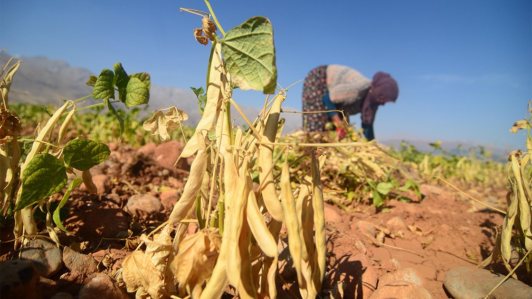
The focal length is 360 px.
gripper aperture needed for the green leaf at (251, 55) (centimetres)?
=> Somewhere near 5.5 centimeters.
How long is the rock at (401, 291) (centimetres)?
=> It's 6.3 centimeters long.
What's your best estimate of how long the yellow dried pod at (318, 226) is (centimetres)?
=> Estimated 12.2 centimeters.
